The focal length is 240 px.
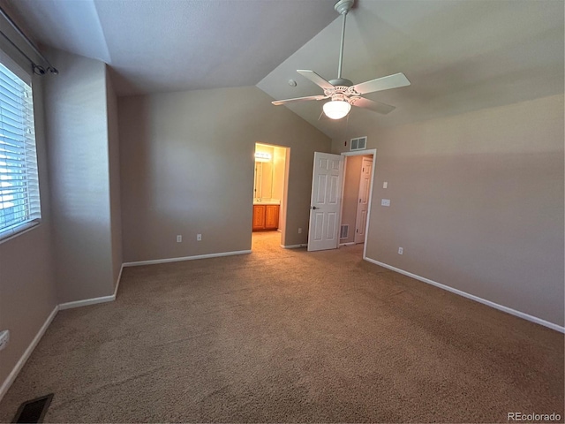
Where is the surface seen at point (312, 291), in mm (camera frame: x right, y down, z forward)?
(396, 1038, 3076)

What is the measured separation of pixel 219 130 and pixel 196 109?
0.46 meters

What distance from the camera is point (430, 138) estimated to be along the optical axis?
3453 mm

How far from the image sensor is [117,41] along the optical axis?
6.72 feet

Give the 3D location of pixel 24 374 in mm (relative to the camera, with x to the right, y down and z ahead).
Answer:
(-1776, 1121, 1629)

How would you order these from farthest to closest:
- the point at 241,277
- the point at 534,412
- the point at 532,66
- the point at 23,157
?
the point at 241,277 → the point at 532,66 → the point at 23,157 → the point at 534,412

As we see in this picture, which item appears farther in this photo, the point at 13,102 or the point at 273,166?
the point at 273,166

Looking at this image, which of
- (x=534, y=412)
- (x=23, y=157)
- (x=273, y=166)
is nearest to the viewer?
(x=534, y=412)

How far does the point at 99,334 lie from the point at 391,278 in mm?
3641

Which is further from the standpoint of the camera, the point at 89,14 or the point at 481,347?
the point at 481,347

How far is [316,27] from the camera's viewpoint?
8.00 ft

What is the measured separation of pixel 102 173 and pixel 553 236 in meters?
4.72

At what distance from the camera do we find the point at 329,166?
15.6 feet

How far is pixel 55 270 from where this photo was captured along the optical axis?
2.35 meters

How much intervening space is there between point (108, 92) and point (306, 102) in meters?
2.83

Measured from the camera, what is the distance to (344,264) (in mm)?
4176

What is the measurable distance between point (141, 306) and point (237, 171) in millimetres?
2472

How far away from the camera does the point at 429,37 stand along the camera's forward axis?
7.29ft

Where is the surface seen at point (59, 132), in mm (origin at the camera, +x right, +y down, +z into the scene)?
(-2080, -745, 2209)

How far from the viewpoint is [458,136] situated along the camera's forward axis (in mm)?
3150

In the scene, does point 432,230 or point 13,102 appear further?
point 432,230

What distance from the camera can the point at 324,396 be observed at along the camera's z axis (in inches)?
62.3

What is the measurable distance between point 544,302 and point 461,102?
244 centimetres
